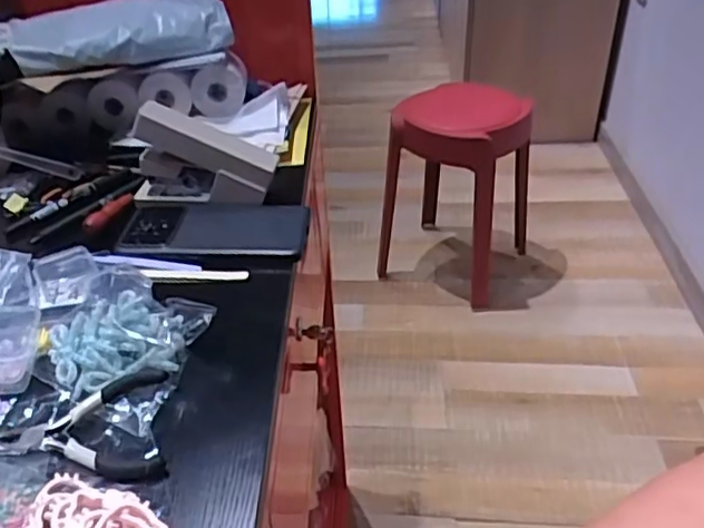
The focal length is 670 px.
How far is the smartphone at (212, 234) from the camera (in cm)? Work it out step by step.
Opposite edges: (121, 232), (307, 235)
Actual span across the line of sight ≈ 16.0 cm
Span in pixels = √((307 − 121)² + (235 − 232)²) = 186 px
Depth = focal length × actual span / span in pixels = 670 × 16.0 / 186 = 57.6 cm
